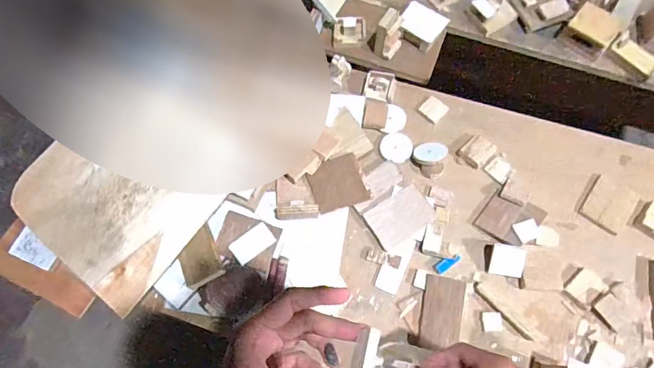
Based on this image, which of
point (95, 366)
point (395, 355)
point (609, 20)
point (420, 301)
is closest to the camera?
point (395, 355)

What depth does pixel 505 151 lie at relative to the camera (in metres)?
0.743

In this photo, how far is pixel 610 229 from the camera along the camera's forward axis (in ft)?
2.263

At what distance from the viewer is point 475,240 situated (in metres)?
0.687

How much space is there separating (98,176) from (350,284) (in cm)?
44.4

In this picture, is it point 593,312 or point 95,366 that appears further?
point 95,366

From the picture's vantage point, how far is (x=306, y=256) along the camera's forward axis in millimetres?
686

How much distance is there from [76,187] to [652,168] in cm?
95.4

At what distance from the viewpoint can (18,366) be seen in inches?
52.33

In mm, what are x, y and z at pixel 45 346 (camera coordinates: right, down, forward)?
(-881, 509, 1340)

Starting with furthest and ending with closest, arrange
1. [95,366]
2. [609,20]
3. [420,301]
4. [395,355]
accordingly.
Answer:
[95,366]
[609,20]
[420,301]
[395,355]

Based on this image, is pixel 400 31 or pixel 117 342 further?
pixel 117 342

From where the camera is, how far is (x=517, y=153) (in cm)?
74.1

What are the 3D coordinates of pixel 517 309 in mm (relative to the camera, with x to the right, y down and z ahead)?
(292, 192, 656)

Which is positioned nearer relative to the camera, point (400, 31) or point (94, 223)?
point (94, 223)

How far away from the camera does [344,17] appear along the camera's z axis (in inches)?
30.55

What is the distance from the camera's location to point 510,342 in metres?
0.640

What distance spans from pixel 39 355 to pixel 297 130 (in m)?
1.220

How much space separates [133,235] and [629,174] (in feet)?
2.664

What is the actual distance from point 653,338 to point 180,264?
713 mm

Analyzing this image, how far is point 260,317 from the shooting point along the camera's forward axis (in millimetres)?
331

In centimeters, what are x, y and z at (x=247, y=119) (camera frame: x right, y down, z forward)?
(-13.1, -10.6, 70.6)

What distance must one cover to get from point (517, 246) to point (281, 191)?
38.3 centimetres
